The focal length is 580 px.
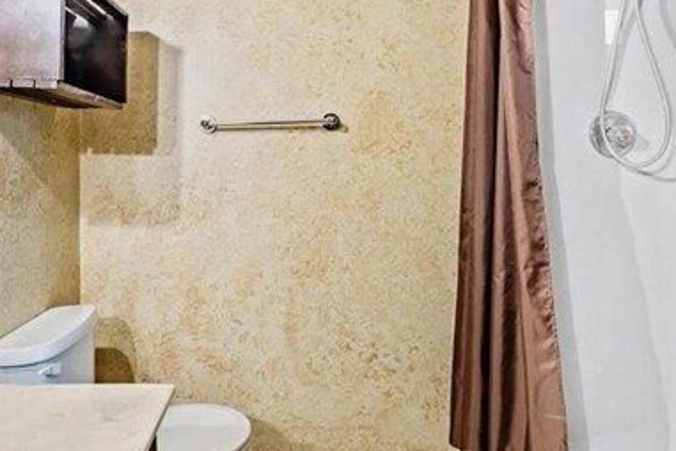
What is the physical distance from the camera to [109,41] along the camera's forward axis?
67.8 inches

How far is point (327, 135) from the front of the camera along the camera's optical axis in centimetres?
207

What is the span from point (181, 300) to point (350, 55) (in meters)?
1.07

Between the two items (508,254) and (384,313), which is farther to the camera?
(384,313)

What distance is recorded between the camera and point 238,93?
80.0 inches

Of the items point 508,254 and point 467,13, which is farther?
point 467,13

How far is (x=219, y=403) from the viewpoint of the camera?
2.14 meters

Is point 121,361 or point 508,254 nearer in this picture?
point 508,254

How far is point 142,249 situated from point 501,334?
1.24 m

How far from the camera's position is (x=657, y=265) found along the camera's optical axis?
199cm

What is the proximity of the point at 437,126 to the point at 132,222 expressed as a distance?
1.16 m

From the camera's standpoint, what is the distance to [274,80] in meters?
2.04

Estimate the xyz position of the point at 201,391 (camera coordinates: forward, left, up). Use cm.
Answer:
(213, 50, -60)

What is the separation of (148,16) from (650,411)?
215 centimetres

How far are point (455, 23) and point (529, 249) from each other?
0.89 meters

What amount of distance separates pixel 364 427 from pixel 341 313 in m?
0.43

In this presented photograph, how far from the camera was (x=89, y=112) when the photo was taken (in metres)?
2.01

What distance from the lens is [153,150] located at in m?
2.04

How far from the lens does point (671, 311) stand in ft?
6.49

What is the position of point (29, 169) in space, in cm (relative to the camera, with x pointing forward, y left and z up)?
(162, 90, 16)

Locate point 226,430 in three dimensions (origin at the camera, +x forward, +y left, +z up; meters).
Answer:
(1.69, 0.32, -0.58)
